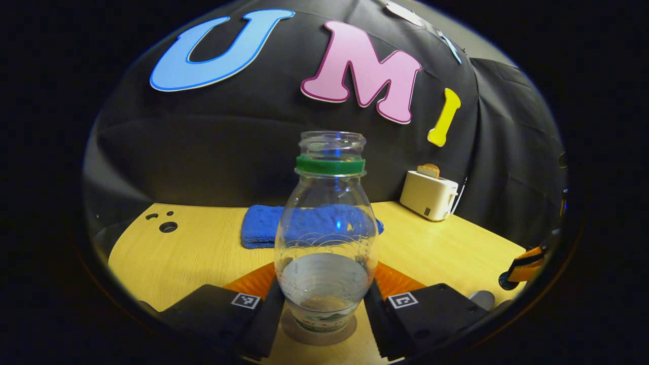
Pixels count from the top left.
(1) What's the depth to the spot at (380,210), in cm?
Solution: 48.2 centimeters.
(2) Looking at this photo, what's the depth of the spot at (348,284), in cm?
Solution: 6.8 centimeters.
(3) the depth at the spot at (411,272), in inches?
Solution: 8.1 inches.
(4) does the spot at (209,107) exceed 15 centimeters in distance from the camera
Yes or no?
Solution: Yes.
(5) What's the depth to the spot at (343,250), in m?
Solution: 0.069 meters.
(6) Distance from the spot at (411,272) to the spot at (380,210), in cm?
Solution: 28.9 centimeters.
